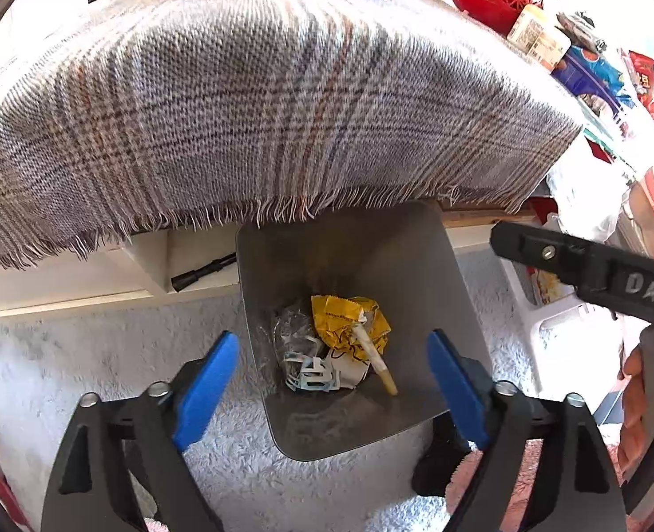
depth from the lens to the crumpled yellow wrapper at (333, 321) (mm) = 350
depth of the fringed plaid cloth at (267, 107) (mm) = 114
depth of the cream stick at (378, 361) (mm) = 296
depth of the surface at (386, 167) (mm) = 186
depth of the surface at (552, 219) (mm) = 442
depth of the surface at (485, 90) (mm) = 122
